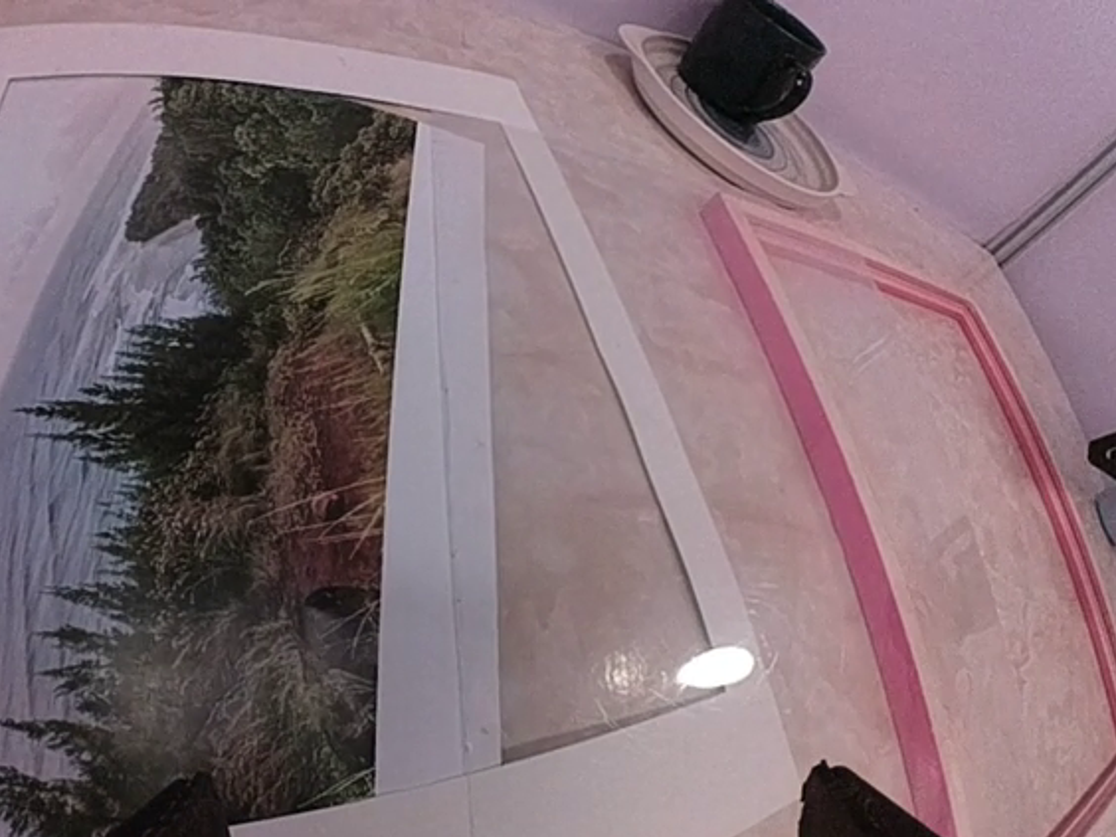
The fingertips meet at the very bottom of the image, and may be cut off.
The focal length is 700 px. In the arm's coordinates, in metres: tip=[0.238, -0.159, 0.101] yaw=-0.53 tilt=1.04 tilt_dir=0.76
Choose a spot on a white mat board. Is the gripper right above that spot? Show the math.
White mat board: pixel (628, 792)
Where the gripper would land: (366, 829)
Offset right in the picture ≈ 0.084 m
Offset up in the picture ≈ 0.011 m
Picture right, in the arm's axes = (cos(yaw), sin(yaw)) = (cos(-0.53), sin(-0.53)) = (0.863, -0.506)
Picture up, in the arm's axes = (-sin(yaw), cos(yaw)) = (0.506, 0.863)
Move = offset right × picture right + offset up × picture up = 0.084 × (0.863, -0.506) + 0.011 × (0.506, 0.863) = (0.078, -0.033) m
New position = tip + move = (0.238, -0.159) + (0.078, -0.033) = (0.316, -0.192) m
Length of the move = √(0.078² + (-0.033)²) = 0.085 m
Lined up (within 0.02 m)? 0.085 ≥ 0.02, so no
